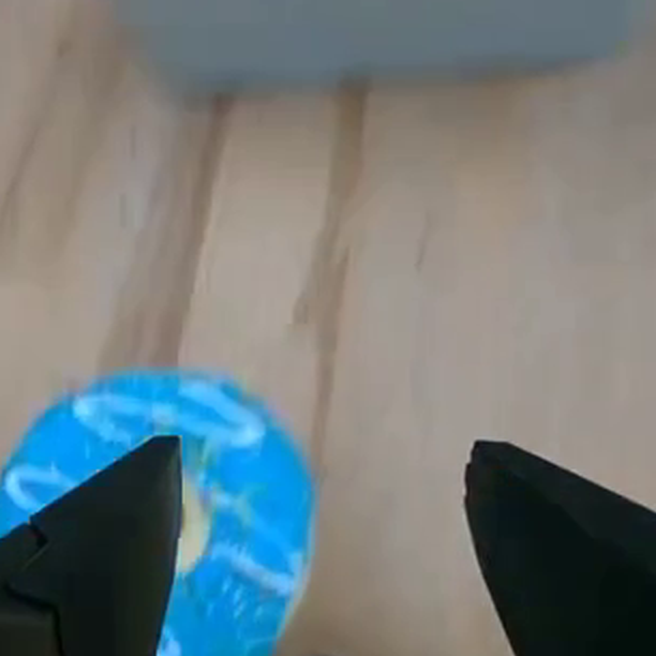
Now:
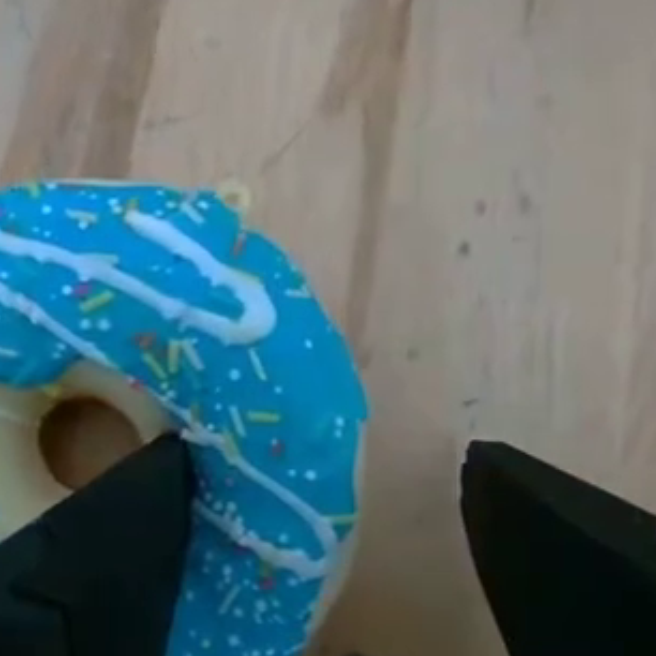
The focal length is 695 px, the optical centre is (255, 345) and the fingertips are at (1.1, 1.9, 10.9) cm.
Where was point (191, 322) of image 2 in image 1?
[213, 436]
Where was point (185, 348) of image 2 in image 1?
[208, 457]
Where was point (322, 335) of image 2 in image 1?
[284, 450]
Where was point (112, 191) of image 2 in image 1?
[171, 373]
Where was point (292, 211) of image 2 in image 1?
[278, 380]
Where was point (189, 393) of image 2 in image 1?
[213, 474]
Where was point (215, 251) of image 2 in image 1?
[225, 405]
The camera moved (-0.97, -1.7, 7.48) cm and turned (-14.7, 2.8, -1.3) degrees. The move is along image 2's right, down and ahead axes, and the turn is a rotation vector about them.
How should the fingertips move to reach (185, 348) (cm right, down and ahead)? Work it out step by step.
Match in image 1: (208, 457)
Lens distortion: small
Without the rotation = (208, 457) rotated by (14.7, -2.8, 1.3) degrees = (174, 276)
Shift in y = 276 − 348 = -72 px
Pixels from centre = 276 − 345 = -69 px
Depth = (focal length × move down − pixels from centre × move ahead) / shift = (695 × (-1.7) − (-69) × 7.48) / (-72) = (-1181.5 − (-516.12)) / (-72) = -665.38 / (-72) = 9.2 cm
Right of the camera = (x − centre x) × depth / focal length = (185 − 255) × 9.2 / 695 = -0.9 cm
Down from the camera = (y − centre y) × depth / focal length = (348 − 345) × 9.2 / 695 = 0.0 cm
From the fingertips = (right, down, depth) − fingertips = (-0.9, 0.0, 9.2) − (1.1, 1.9, 10.9) = (-2.0, -1.9, -1.7) cm
Between the fingers? no
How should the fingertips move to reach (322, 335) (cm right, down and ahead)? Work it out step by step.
Match in image 1: (284, 450)
Lens distortion: small
Without the rotation = (284, 450) rotated by (14.7, -2.8, 1.3) degrees = (249, 271)
Shift in x = 249 − 322 = -73 px
Pixels from centre = 249 − 255 = -6 px
Depth = (focal length × move right − pixels from centre × move ahead) / shift = (695 × (-0.97) − (-6) × 7.48) / (-73) = (-674.15 − (-44.88)) / (-73) = -629.27 / (-73) = 8.6 cm
Right of the camera = (x − centre x) × depth / focal length = (322 − 255) × 8.6 / 695 = 0.8 cm
Down from the camera = (y − centre y) × depth / focal length = (335 − 345) × 8.6 / 695 = -0.1 cm
From the fingertips = (right, down, depth) − fingertips = (0.8, -0.1, 8.6) − (1.1, 1.9, 10.9) = (-0.3, -2.0, -2.3) cm
Between the fingers? no
